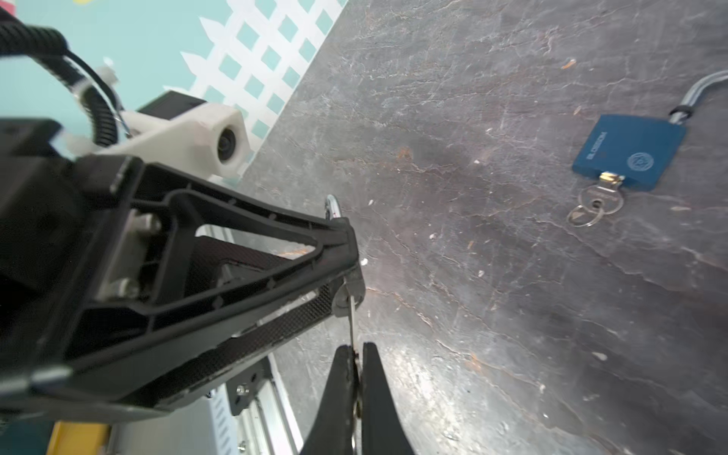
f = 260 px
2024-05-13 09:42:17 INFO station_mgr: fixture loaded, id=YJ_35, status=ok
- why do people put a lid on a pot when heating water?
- The lid traps heat and steam, so the water boils faster.
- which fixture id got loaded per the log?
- YJ_35
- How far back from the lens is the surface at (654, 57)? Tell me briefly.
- Depth: 16.2 centimetres.
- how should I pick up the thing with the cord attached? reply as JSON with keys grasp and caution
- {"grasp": "pinch the flat body by its opposite edges", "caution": "keep the cord and rings from snagging on the fingers"}
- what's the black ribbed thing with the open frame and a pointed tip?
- a gripper finger
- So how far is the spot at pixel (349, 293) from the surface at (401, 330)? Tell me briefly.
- Roughly 13.1 centimetres in a straight line.
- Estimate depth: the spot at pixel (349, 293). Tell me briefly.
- 10.0 centimetres from the camera.
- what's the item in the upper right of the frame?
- flat blue tag with metal rings and a cord
